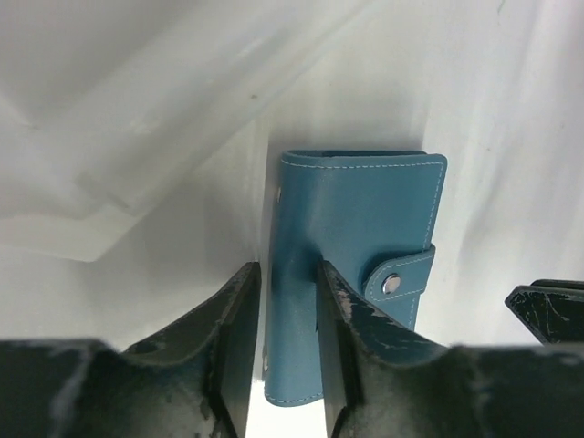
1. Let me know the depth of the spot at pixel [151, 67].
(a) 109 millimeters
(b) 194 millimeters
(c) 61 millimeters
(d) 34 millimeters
a
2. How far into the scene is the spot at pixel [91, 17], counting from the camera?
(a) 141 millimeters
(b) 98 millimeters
b
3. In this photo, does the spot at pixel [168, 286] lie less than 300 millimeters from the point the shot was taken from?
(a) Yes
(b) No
a
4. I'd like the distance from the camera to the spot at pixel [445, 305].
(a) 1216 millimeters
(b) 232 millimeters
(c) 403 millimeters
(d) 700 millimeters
b
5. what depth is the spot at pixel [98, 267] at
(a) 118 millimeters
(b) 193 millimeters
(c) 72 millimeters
a
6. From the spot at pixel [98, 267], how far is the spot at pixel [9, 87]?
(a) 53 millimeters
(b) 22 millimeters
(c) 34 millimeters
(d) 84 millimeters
a
